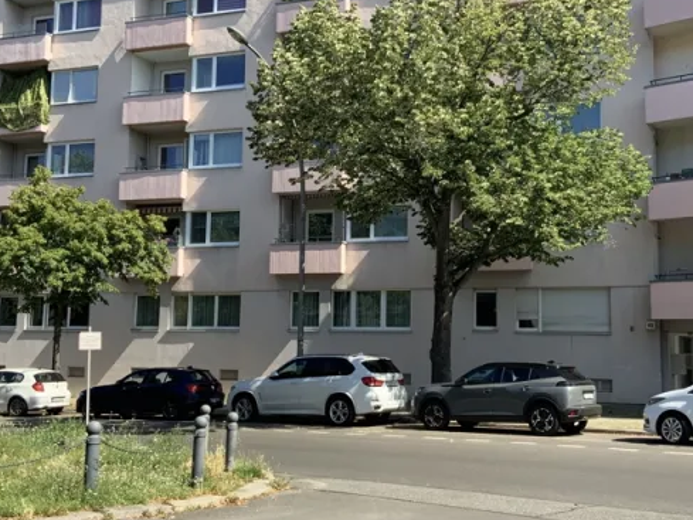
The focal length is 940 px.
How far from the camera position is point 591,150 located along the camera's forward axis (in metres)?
23.1

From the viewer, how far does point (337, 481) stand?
12.7m

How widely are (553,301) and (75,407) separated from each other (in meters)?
15.0

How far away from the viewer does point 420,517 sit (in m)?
9.78

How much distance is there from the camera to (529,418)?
64.0ft

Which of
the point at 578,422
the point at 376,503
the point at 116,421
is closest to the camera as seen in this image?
the point at 376,503

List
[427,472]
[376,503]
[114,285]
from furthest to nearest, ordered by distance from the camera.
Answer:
[114,285] → [427,472] → [376,503]

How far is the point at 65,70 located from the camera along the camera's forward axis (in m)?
35.1

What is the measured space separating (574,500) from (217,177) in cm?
2336

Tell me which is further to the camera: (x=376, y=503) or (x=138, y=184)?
(x=138, y=184)

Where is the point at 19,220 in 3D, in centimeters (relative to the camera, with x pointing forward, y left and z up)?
(2910, 1010, 123)

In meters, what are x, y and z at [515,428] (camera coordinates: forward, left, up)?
(21.05, -3.78, -3.78)

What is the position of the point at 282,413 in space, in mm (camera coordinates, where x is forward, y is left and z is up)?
(22504, 1518, -3647)

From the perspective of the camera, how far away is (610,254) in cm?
2687

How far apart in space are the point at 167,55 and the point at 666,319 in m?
19.8

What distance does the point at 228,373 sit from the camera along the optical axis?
31.6 metres

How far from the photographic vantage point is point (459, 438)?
61.1ft

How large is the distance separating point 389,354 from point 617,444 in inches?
502

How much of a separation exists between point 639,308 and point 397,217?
7.97 metres

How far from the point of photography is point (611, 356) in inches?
1052

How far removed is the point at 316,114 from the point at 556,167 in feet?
18.5

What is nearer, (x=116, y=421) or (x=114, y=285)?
(x=116, y=421)

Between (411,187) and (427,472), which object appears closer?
(427,472)
